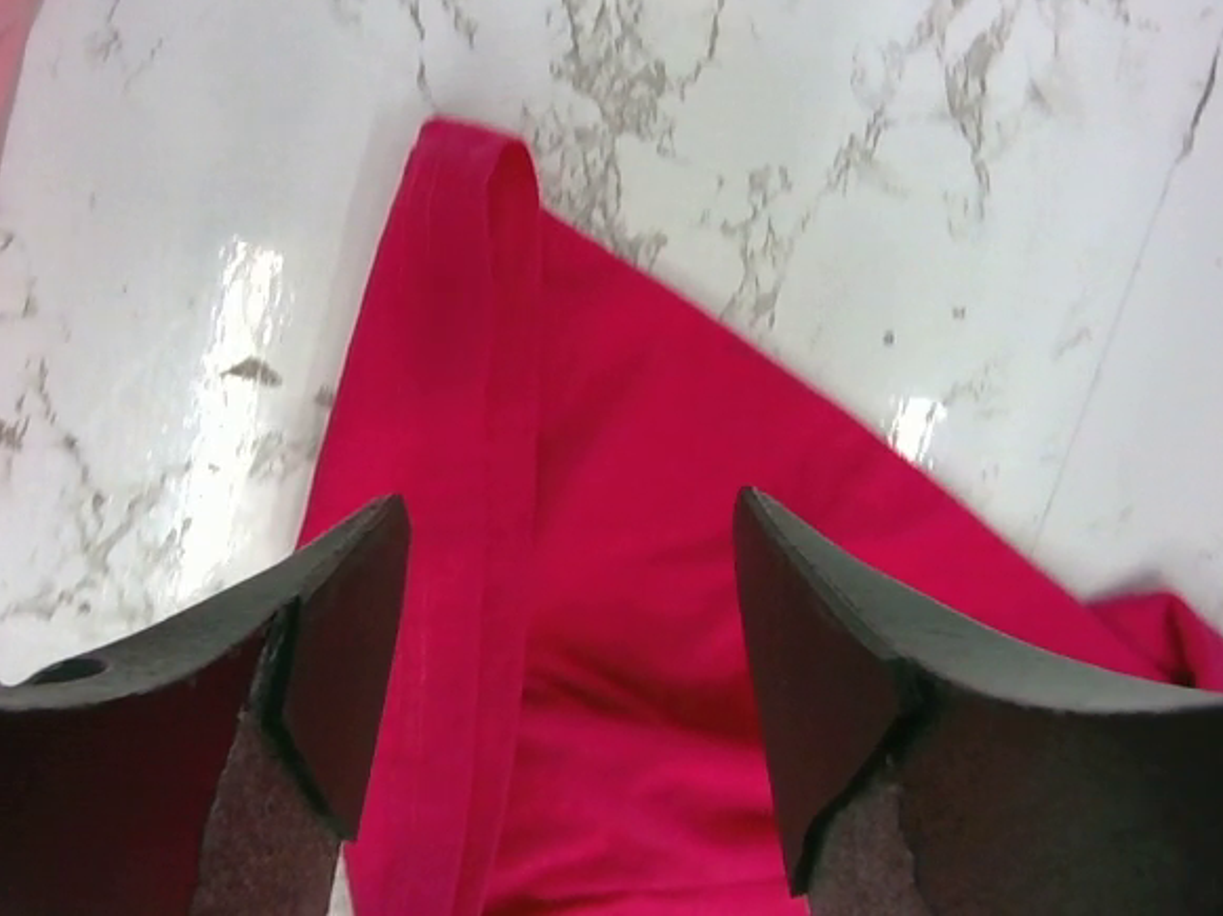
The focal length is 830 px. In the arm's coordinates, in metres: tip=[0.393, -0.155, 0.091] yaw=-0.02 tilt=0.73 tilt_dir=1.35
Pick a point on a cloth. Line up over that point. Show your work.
Cloth: pixel (567, 422)
Spot straight below the gripper: (525, 444)
Gap right in the picture: about 0.012 m
Gap up in the picture: about 0.004 m
Picture right, in the arm's axes = (cos(yaw), sin(yaw)) = (cos(-0.02), sin(-0.02)) = (1.000, -0.020)
Picture up, in the arm's axes = (-sin(yaw), cos(yaw)) = (0.020, 1.000)
Move = gap right * picture right + gap up * picture up = 0.012 * (1.000, -0.020) + 0.004 * (0.020, 1.000) = (0.012, 0.004) m
Goal = tip + move = (0.393, -0.155) + (0.012, 0.004) = (0.405, -0.151) m
Distance to move = sqrt(0.012^2 + 0.004^2) = 0.013 m
Lined up to begin with (within 0.02 m)? 0.013 < 0.02, so yes
